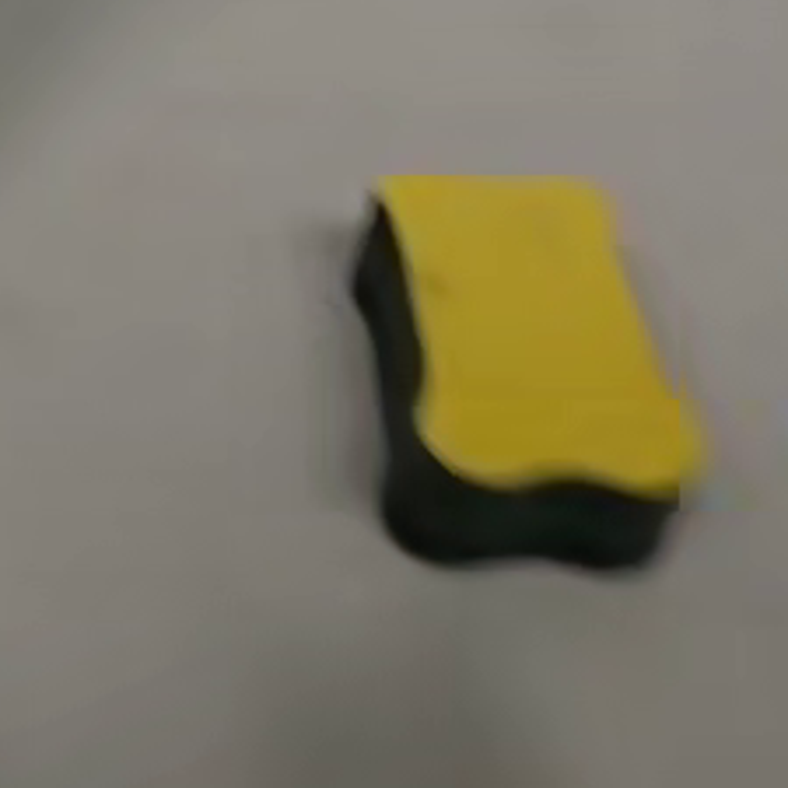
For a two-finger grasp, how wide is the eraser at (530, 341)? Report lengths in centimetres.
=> Around 3.9 centimetres
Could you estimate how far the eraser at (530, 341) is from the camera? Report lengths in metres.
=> Around 0.188 metres
